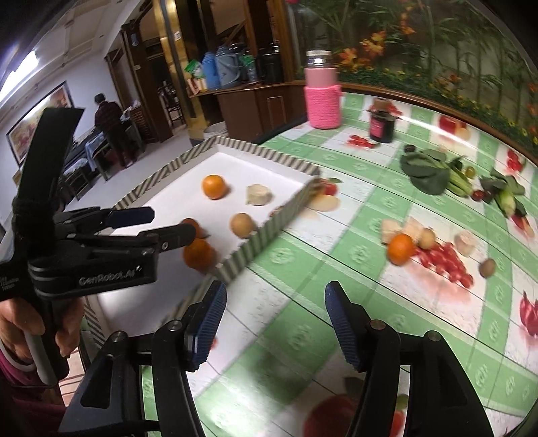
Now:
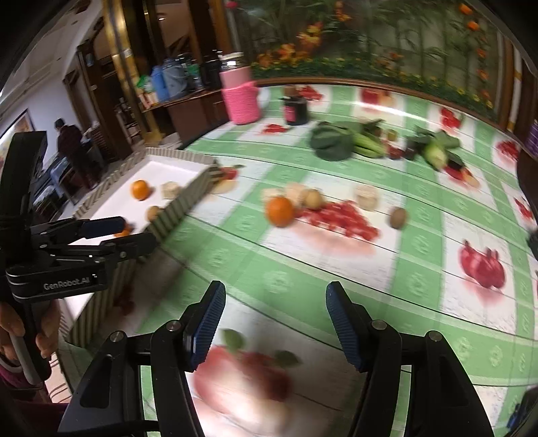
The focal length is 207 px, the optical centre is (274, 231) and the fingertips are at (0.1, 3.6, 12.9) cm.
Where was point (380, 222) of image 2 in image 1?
[473, 269]
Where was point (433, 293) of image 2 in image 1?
[502, 338]
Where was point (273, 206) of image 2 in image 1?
[397, 243]
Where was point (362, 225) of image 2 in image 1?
[462, 271]
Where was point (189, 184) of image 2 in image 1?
[294, 196]
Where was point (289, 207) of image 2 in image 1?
[411, 246]
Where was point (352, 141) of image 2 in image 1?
[447, 176]
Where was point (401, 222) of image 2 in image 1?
[490, 273]
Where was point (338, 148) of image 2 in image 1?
[433, 180]
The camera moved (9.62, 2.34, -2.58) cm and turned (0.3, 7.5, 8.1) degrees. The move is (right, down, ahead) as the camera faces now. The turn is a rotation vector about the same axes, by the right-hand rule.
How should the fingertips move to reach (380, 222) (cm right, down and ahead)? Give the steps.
Match in image 1: (473, 269)
Lens distortion: too large to triangulate
Depth by eye ≈ 20.7 cm
Right of the camera ≈ 11.7 cm
Down from the camera ≈ -1.0 cm
From the fingertips = (right, down, depth) - fingertips = (11.7, -1.0, 20.7) - (0.1, 3.6, 12.9) = (11.6, -4.6, 7.8) cm
Between the fingers? no
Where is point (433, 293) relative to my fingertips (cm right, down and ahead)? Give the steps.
Match in image 1: (502, 338)
Lens distortion: too large to triangulate
Depth by eye ≈ 14.5 cm
Right of the camera ≈ 14.9 cm
Down from the camera ≈ 5.8 cm
From the fingertips = (right, down, depth) - fingertips = (14.9, 5.8, 14.5) - (0.1, 3.6, 12.9) = (14.8, 2.2, 1.6) cm
Between the fingers? no
